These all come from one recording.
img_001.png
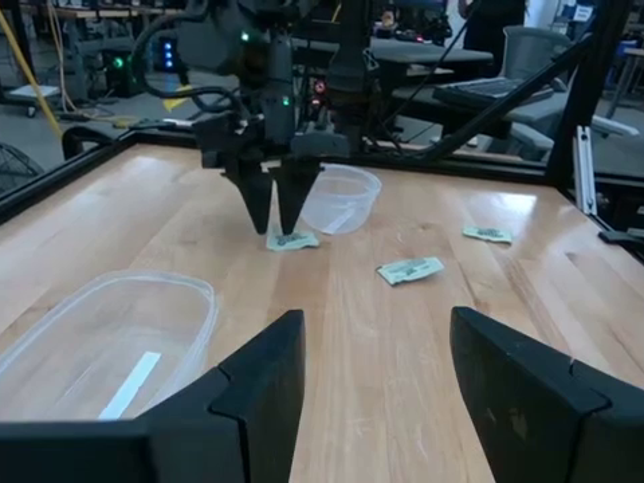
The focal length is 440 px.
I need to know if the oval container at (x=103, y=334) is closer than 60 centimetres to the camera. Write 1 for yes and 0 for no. 1
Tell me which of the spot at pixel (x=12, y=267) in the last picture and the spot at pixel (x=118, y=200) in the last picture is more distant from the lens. spot at pixel (x=118, y=200) in the last picture
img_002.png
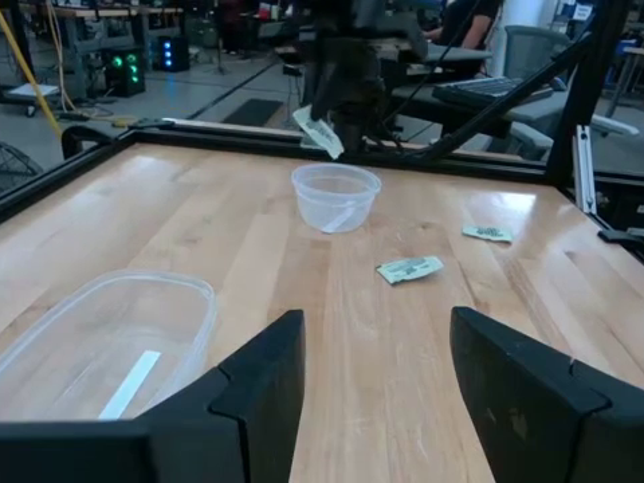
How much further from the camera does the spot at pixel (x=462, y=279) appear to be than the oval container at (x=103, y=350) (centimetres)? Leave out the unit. 12.6
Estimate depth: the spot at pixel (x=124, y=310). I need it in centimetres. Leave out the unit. 36.1
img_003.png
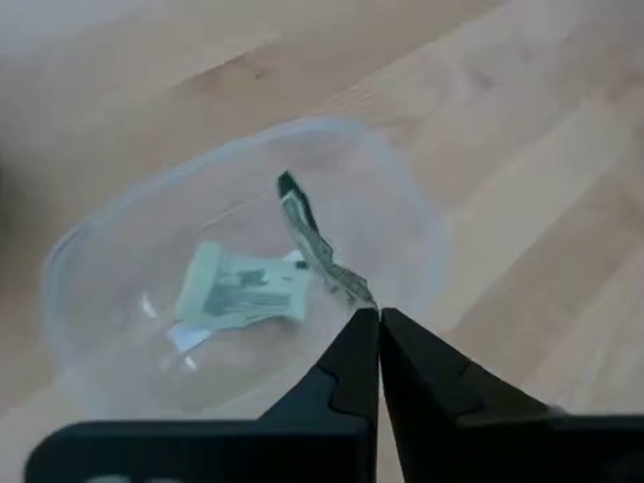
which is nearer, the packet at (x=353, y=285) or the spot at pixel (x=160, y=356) spot at pixel (x=160, y=356)
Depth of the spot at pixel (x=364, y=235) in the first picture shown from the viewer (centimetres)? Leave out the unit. 51.6
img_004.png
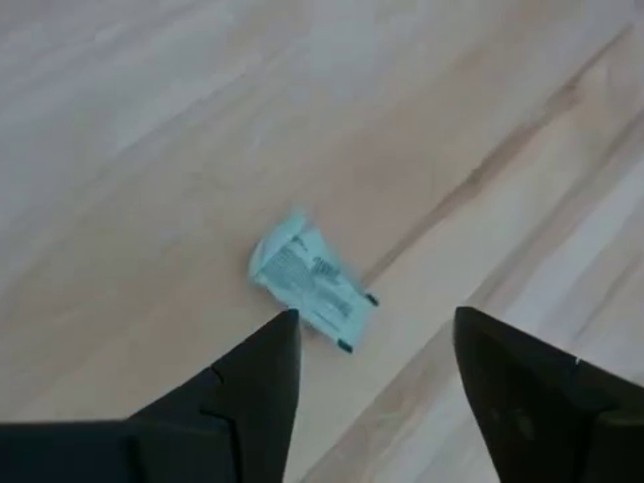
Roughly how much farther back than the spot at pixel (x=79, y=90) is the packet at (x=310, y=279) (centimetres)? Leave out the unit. 3.3
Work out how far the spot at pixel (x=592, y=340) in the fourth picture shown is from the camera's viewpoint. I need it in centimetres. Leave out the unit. 25.0
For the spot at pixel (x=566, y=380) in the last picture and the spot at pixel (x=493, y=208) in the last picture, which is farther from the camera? spot at pixel (x=493, y=208) in the last picture
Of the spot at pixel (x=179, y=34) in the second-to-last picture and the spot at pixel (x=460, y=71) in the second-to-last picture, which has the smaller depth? spot at pixel (x=179, y=34) in the second-to-last picture
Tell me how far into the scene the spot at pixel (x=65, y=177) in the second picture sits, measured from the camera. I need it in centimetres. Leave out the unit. 58.1
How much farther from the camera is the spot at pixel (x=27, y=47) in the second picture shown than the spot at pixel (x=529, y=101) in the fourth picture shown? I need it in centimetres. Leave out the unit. 331.8
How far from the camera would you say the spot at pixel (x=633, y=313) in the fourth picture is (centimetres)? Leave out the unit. 26.6
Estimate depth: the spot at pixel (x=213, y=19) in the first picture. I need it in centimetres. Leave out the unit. 36.6
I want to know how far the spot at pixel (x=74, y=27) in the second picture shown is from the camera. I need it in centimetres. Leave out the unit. 361.5
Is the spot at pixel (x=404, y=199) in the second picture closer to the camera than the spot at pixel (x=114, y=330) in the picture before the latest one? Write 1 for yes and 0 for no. 0
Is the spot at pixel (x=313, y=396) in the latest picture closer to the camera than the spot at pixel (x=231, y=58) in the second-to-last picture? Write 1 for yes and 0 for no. 1
